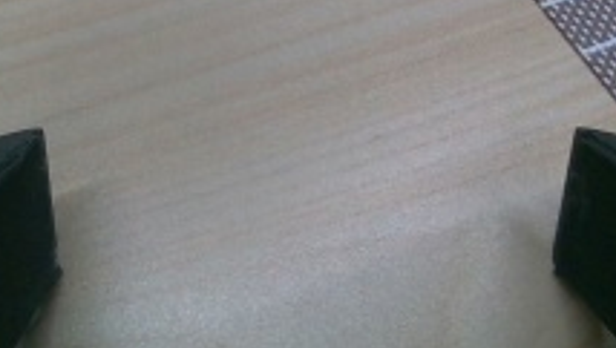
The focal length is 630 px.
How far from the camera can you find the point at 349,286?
103mm

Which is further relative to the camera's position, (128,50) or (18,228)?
(128,50)

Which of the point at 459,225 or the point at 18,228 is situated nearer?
the point at 18,228

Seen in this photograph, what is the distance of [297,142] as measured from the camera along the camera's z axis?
0.11 m

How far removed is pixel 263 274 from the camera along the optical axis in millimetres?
102

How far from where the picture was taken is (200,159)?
109 mm

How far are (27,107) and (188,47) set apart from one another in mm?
32

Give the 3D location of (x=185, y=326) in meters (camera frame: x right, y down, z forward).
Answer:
(-0.019, 0.024, 0.097)

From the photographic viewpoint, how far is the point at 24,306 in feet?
0.26

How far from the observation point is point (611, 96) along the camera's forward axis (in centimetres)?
12.2

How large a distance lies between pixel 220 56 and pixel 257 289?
4.5 centimetres

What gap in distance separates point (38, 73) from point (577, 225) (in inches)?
3.72

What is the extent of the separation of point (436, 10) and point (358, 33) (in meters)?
0.02

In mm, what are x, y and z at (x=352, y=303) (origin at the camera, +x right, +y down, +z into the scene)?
(7, 20, 101)

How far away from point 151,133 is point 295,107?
2.7cm

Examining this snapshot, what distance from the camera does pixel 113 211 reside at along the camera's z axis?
0.340 ft

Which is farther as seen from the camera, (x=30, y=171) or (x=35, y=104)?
(x=35, y=104)

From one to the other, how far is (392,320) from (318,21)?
5.9 centimetres

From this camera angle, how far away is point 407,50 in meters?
0.12

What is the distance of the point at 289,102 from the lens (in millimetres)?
115

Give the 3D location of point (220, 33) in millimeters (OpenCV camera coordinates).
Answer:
(-17, -28, 120)
